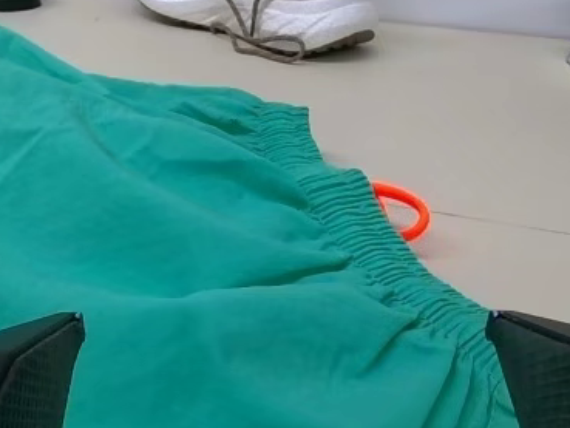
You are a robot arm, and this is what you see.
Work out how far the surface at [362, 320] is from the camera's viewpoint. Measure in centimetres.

19.4 centimetres

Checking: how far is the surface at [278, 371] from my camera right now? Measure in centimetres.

17.6 centimetres

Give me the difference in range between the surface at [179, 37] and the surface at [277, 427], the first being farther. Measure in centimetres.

36.5 centimetres

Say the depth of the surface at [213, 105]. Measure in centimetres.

33.7 centimetres

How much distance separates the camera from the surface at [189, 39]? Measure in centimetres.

52.0 centimetres

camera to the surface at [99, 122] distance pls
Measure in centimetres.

29.5 centimetres

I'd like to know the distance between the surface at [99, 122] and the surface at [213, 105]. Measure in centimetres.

6.8 centimetres

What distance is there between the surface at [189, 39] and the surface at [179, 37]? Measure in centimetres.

0.9 centimetres

